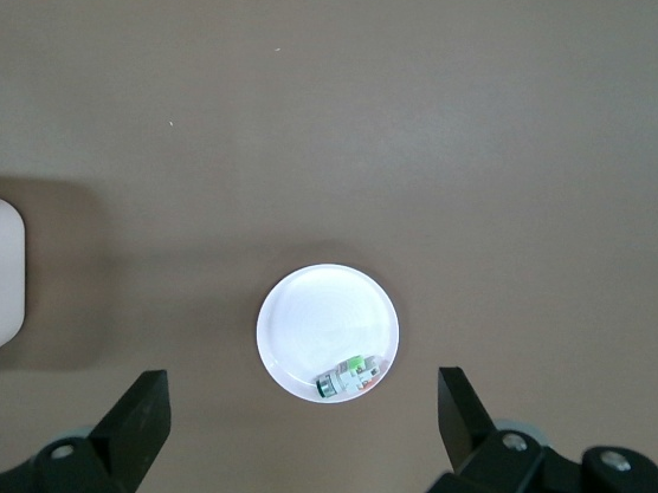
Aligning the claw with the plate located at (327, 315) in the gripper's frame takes 0.6 centimetres to the right and 12.8 centimetres down.
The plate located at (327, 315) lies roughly 44.8 centimetres from the fingertips.
